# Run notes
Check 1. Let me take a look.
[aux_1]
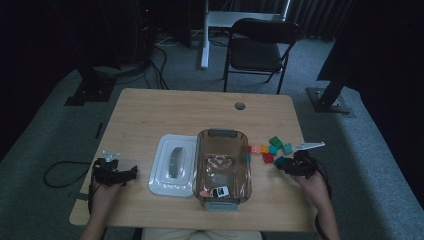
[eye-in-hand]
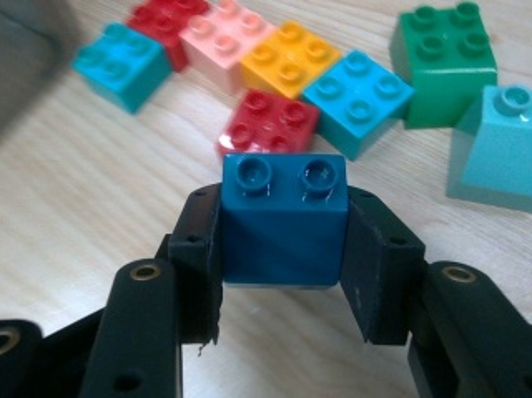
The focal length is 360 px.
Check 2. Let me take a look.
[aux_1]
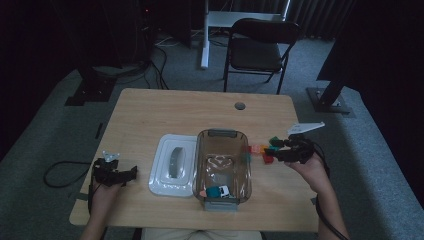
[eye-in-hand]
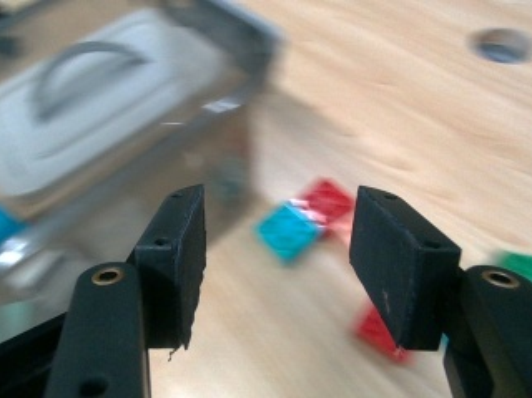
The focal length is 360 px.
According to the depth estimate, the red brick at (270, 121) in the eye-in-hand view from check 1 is 0.142m from the camera.
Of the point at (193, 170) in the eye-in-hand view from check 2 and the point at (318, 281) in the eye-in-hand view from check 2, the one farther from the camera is the point at (318, 281) in the eye-in-hand view from check 2.
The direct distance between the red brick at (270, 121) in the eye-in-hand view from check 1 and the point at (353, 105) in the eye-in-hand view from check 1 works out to 0.032m.
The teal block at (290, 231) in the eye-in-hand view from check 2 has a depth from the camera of 0.239m.
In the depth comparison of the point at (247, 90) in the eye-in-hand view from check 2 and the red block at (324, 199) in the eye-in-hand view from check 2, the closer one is the point at (247, 90) in the eye-in-hand view from check 2.
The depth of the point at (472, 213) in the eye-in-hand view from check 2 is 0.255m.
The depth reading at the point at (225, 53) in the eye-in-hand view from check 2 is 0.198m.
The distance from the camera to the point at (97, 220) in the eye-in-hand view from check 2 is 0.149m.
